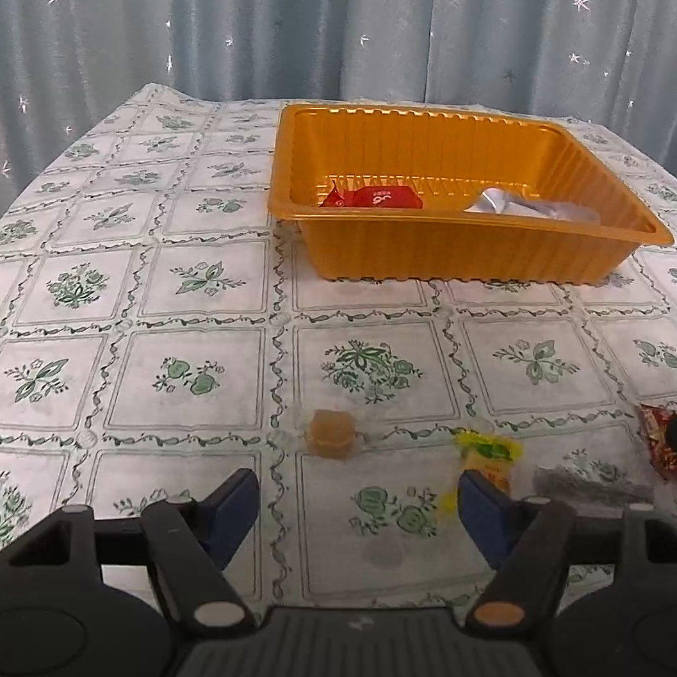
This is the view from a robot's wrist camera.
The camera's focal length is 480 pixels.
If paper is unrolled rightward across the image from beyond both, which of the red-brown snack packet at [660, 446] or the brown sweet vanishes under it first?
the brown sweet

For a narrow frame that holds only half the photo, right or left, which half should go in so the yellow candy at [491, 458] is excluded?
left

If you trim the photo inward from its left edge, which gets cut off first, the brown sweet or the red-brown snack packet at [660, 446]?
the brown sweet

Should the operator aim the camera further right or left to push the yellow candy at [491, 458] out of the frame sooner?
left

